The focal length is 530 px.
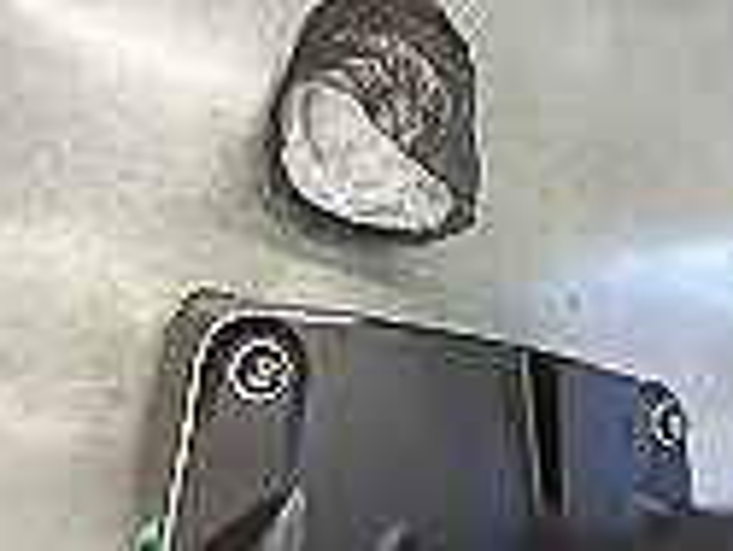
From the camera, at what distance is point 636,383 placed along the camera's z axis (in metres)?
0.699

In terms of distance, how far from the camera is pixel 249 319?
49.2 centimetres

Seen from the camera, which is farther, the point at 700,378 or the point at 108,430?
the point at 700,378

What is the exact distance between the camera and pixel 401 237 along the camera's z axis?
0.781 metres

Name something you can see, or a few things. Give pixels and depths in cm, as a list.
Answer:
- trash bag (372, 137): 65.0 cm
- floor (43, 337): 68.9 cm

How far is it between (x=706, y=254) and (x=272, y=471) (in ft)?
3.947

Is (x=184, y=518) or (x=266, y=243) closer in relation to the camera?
(x=184, y=518)

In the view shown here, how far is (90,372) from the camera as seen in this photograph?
0.703 meters

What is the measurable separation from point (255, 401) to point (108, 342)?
0.340 metres

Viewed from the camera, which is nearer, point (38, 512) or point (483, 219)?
point (38, 512)

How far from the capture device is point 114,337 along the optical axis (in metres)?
0.715

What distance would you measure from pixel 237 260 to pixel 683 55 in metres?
1.189

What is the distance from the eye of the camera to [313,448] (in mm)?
494

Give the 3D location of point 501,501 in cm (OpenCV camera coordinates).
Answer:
(15.4, 25.9, 60.6)

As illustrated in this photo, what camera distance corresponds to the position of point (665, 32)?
1.250 meters

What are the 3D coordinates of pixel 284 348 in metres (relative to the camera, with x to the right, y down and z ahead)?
(-0.076, 0.068, 0.494)

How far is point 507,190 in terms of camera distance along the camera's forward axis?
1014 mm

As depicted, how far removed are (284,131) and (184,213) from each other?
7.25 inches
